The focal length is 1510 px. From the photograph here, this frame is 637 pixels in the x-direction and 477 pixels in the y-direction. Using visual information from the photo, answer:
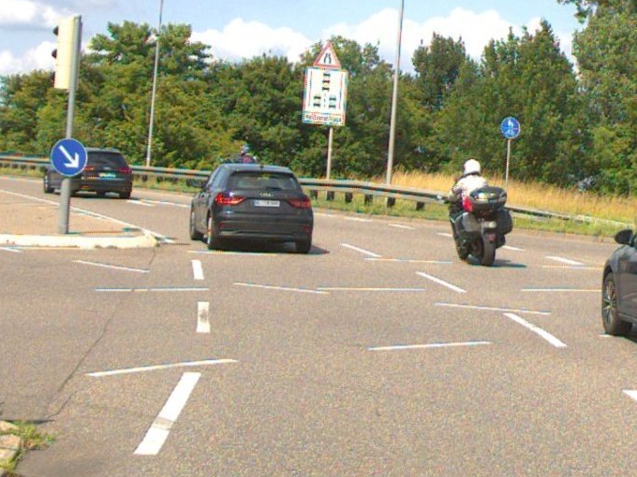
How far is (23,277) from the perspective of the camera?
19.4 metres

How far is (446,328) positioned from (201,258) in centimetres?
906

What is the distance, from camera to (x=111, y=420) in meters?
9.47

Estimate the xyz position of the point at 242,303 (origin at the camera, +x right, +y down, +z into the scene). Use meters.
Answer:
(-0.83, 0.69, 17.15)

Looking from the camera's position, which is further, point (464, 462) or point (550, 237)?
point (550, 237)

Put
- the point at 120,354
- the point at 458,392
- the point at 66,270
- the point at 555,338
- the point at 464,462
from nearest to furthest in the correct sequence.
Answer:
the point at 464,462 < the point at 458,392 < the point at 120,354 < the point at 555,338 < the point at 66,270

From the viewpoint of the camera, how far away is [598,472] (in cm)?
803

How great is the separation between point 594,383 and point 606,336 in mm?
3813

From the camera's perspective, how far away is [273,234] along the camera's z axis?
81.5 feet

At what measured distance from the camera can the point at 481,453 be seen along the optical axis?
8.47 m

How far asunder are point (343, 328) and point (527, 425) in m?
5.44

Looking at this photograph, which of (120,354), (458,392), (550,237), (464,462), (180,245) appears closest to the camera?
(464,462)

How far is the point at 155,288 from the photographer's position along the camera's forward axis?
60.8 feet

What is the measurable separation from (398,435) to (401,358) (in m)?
3.69

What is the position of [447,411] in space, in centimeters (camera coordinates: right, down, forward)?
(85, 110, 1005)

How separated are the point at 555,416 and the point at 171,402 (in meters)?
2.49

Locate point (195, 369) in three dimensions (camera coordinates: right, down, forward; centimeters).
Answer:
(-92, 95, 1171)

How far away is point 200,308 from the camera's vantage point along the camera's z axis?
16.6 meters

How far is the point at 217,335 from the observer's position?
14.0 metres

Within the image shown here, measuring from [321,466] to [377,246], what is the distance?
20490 mm

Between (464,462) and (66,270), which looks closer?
(464,462)

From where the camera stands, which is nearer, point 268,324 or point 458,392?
point 458,392

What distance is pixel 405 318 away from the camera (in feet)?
53.4
